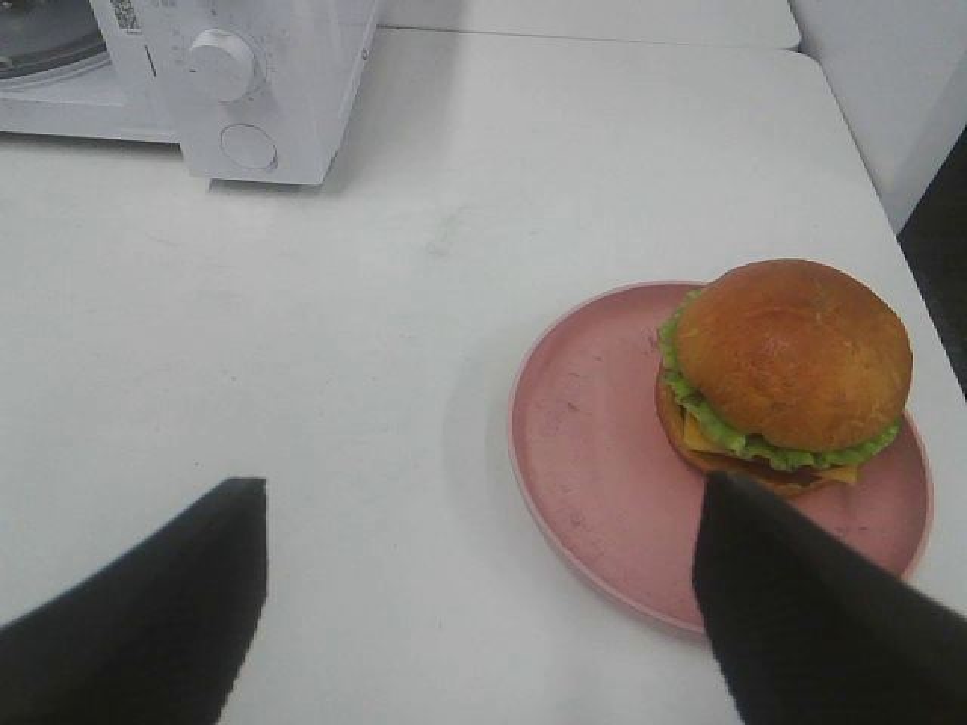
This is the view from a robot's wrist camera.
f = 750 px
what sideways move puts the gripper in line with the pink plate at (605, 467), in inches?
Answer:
That's 2.7 in to the right.
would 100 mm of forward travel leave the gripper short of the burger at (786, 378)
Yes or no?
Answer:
Yes.
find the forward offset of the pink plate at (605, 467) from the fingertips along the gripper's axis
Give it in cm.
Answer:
Roughly 23.9 cm ahead of the tips.
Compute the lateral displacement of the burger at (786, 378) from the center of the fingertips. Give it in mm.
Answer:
My estimate is 135 mm to the right.
